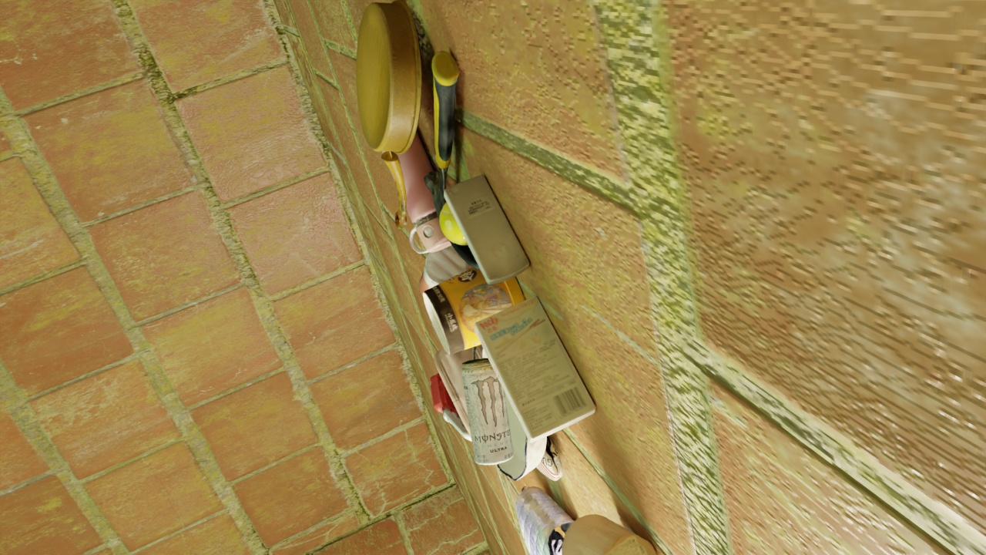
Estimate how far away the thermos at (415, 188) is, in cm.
113.5
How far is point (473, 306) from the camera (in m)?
0.908
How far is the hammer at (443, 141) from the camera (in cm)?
93.2
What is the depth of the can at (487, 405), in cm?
102.0
